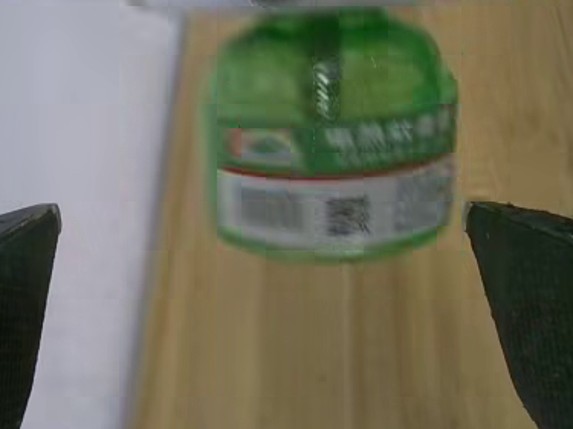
**Say how far the surface at <45, 246> is from the green bottle at pixel <330, 138>. Roughly is fine. Tell me briefly.**
Approximately 47 mm.

**distance camera the green bottle at pixel <330, 138>
Roughly is fine. Answer in a sentence.**
The green bottle at pixel <330, 138> sits about 92 mm away.

**what is distance of the surface at <231, 151> to the camera
Roughly is fine. Tell me briefly.**
Close to 97 mm.

